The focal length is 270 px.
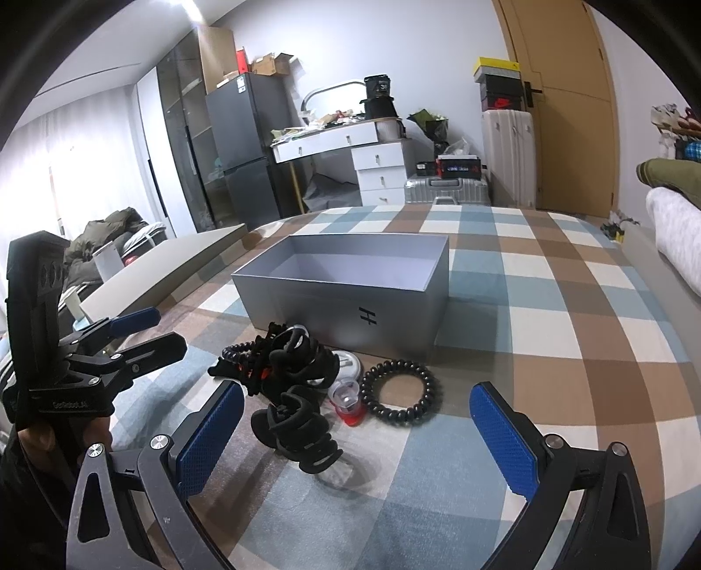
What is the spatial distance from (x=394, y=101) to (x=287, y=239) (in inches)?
78.61

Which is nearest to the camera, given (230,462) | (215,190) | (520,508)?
(520,508)

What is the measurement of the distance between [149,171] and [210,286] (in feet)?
10.77

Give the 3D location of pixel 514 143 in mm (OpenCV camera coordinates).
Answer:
(891, -921, 1154)

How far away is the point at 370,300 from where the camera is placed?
0.585 ft

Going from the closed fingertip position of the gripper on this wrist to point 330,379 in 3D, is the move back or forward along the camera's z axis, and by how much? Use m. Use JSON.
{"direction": "forward", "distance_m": 0.042}

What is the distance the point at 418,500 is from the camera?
11.3 centimetres

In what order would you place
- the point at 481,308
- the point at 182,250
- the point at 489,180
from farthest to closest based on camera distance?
1. the point at 489,180
2. the point at 182,250
3. the point at 481,308

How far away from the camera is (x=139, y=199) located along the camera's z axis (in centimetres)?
235.2

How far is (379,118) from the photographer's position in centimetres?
141.2

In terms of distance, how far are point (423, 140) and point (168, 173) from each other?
8.659 ft

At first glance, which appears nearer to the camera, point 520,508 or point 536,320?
point 520,508

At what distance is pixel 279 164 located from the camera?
1897 mm

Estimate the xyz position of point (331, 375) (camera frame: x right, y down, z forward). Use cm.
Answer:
(-1.8, 4.6, 17.1)

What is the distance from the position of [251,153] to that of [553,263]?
7.116 ft

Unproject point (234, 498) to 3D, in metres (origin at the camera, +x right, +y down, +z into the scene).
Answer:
(-0.077, 0.120, 0.122)

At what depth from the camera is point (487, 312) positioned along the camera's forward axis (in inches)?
9.08

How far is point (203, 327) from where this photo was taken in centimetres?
29.2

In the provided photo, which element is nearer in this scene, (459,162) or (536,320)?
(536,320)

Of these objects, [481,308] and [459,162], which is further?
[459,162]

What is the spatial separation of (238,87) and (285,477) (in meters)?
2.34

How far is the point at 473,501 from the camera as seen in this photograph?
0.10 m

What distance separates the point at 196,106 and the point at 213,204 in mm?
1059

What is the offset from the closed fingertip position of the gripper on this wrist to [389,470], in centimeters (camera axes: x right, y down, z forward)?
(1.7, 5.8, 0.3)

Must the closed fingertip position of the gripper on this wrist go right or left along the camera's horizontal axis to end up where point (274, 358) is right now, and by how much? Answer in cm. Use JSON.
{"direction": "left", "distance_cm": 5.5}

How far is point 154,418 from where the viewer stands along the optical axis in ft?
0.59

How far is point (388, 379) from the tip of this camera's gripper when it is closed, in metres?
0.07
